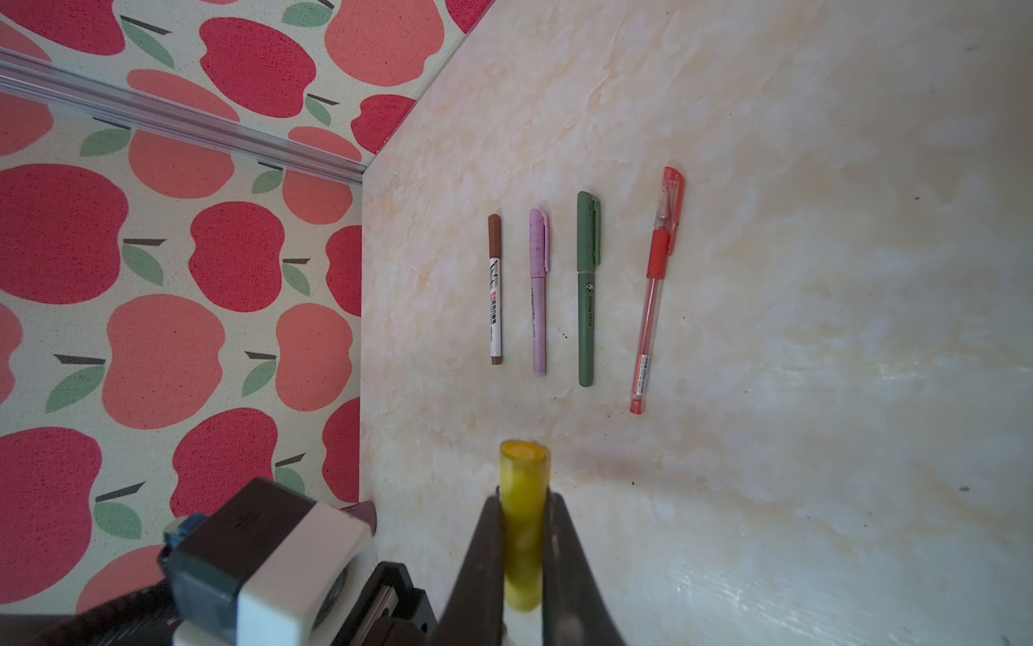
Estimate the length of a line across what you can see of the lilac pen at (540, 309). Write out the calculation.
Physical size ≈ 13.5 cm
Edges: (539, 210), (541, 375)
Size in pixels = √((541 − 539)² + (375 − 210)²) = 165 px
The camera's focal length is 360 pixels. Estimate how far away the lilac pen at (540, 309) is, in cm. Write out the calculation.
Distance from the camera = focal length × physical size ÷ size in pixels = 360 × 13.5 ÷ 165 = 29.5 cm
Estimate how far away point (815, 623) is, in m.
0.171
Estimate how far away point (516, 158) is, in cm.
36.0
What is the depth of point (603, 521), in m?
0.260
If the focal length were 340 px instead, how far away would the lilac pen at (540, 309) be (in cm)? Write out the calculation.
Distance from the camera = focal length × physical size ÷ size in pixels = 340 × 13.5 ÷ 165 = 27.8 cm
